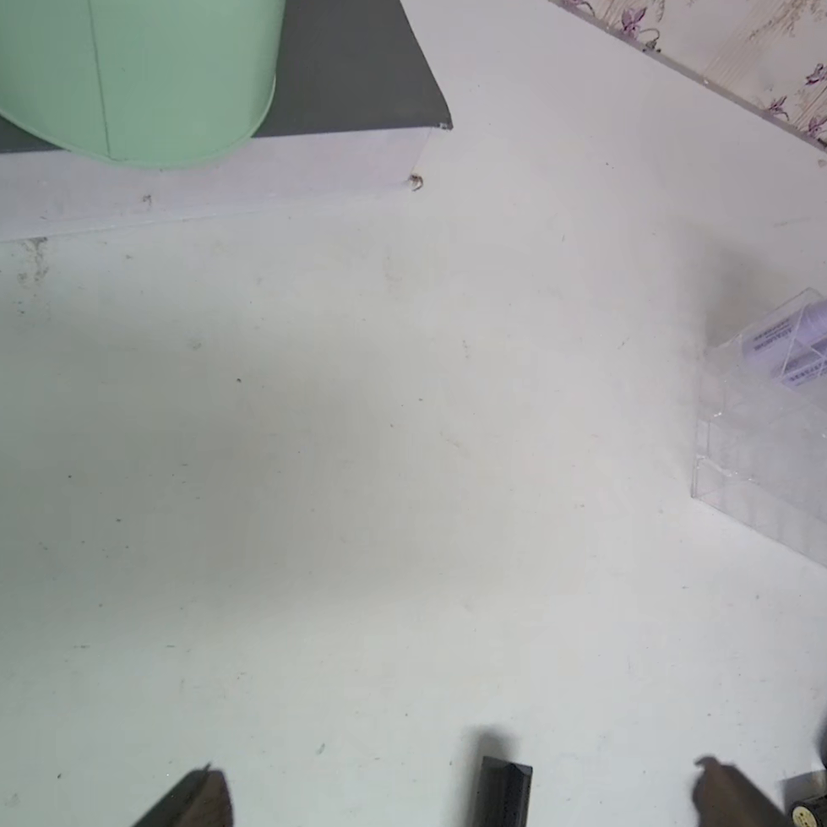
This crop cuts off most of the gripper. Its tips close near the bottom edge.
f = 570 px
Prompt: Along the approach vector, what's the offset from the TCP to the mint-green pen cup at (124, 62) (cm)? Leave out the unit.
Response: 12.7

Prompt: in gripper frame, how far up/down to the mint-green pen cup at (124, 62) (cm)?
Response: 11.2 up

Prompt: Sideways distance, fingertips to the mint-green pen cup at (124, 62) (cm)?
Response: 9.5 left

